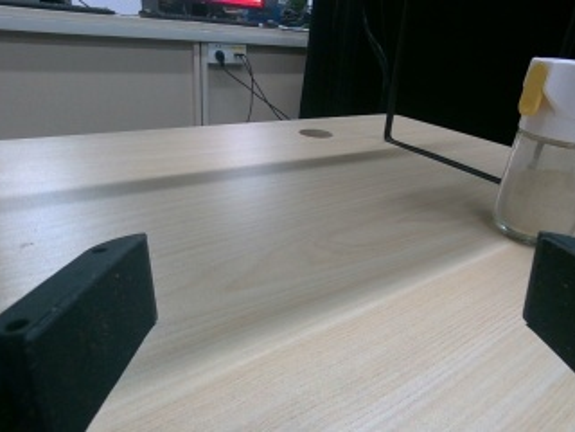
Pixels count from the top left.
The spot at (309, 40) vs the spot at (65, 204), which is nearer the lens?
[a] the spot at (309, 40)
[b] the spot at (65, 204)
[b] the spot at (65, 204)
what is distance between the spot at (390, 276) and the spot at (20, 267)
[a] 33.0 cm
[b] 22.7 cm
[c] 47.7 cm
[b] 22.7 cm
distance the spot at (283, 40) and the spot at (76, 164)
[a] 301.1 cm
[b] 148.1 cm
[b] 148.1 cm
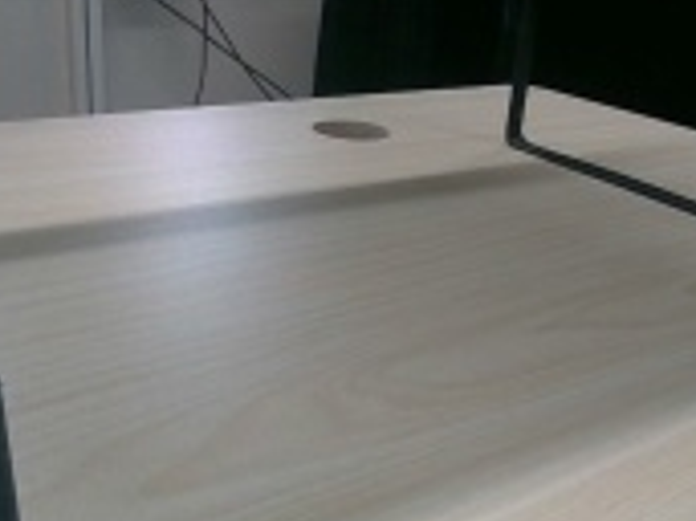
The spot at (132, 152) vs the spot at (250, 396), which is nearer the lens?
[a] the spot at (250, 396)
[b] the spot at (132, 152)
[a] the spot at (250, 396)
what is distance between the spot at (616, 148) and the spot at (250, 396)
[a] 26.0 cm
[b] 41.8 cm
[b] 41.8 cm
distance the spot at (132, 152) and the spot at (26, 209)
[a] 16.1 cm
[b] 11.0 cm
[b] 11.0 cm
